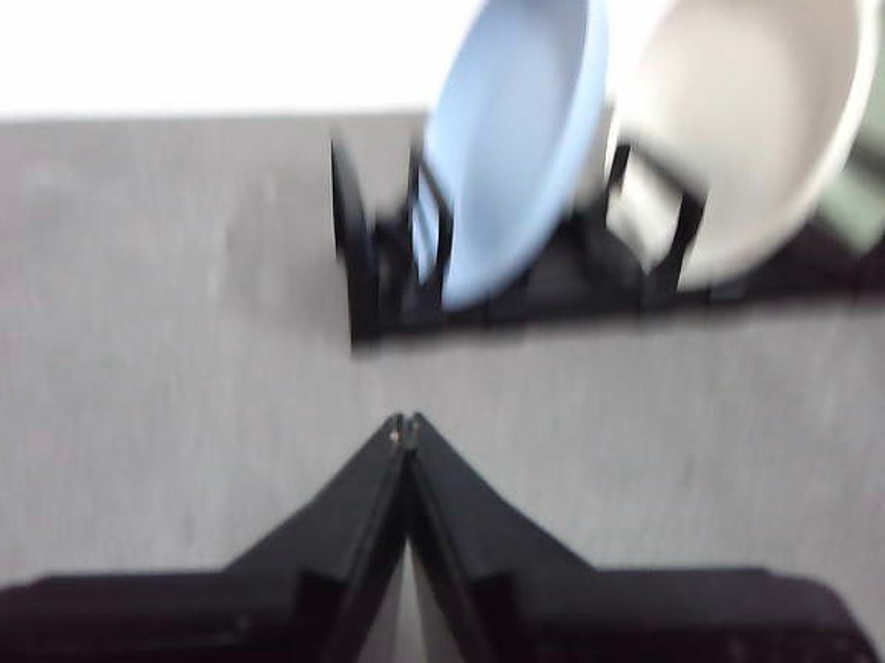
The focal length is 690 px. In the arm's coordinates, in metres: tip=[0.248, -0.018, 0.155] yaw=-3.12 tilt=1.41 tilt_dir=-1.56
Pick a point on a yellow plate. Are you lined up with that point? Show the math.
Yellow plate: pixel (750, 103)
Where the gripper would land if it went straight down: below the image
Gap right in the image: about 0.208 m
Gap up in the image: about 0.332 m
Image right, in the arm's axes = (cos(yaw), sin(yaw)) = (cos(-3.12), sin(-3.12)) = (-1.000, -0.022)
Image up, in the arm's axes = (-sin(yaw), cos(yaw)) = (0.022, -1.000)
Move = gap right * image right + gap up * image up = 0.208 * (-1.000, -0.022) + 0.332 * (0.022, -1.000) = (-0.201, -0.337) m
Target = tip + move = (0.248, -0.018) + (-0.201, -0.337) = (0.047, -0.355) m
Distance to move = sqrt((-0.201)^2 + (-0.337)^2) = 0.392 m
Lined up (within 0.02 m)? 0.392 >= 0.02, so no
